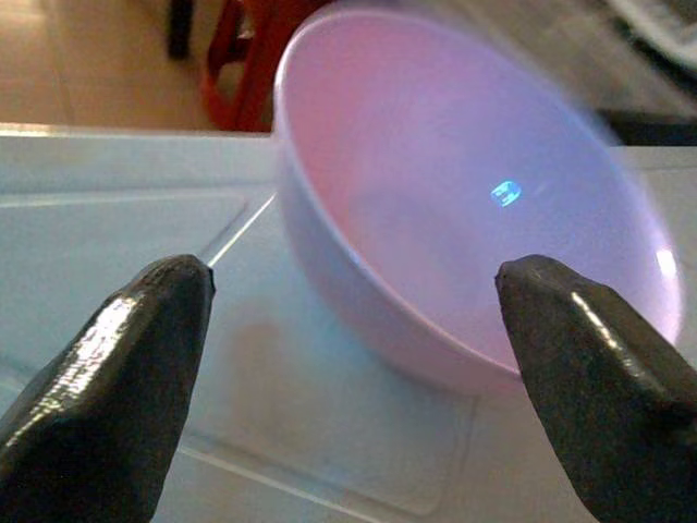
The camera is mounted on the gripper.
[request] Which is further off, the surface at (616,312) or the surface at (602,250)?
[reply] The surface at (602,250).
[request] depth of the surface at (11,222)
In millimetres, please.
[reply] 114 mm.
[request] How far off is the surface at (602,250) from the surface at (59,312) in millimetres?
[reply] 179 mm.
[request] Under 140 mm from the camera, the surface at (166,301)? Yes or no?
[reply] Yes.
